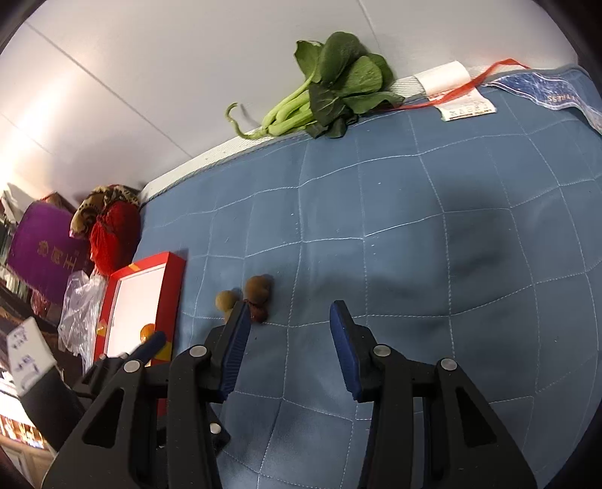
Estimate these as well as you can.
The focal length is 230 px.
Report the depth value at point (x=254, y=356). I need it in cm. 18.6
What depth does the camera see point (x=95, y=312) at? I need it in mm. 367
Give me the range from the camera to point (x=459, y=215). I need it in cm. 13.7
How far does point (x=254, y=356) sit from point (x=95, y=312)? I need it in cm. 44.1
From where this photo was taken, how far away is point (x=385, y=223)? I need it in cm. 16.9
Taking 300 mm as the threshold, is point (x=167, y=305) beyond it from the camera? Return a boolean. false
